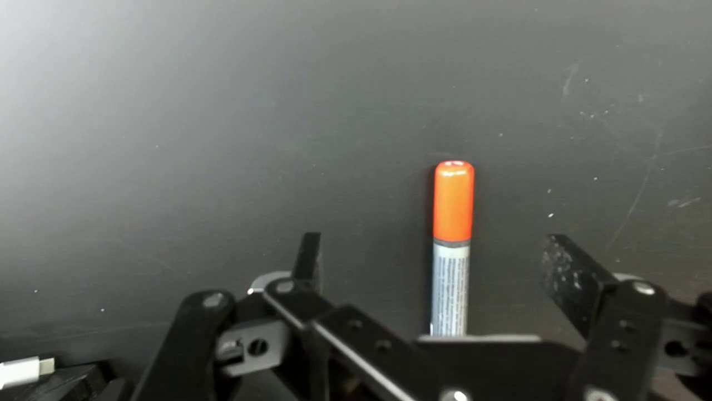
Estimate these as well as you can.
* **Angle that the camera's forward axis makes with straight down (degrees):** 15
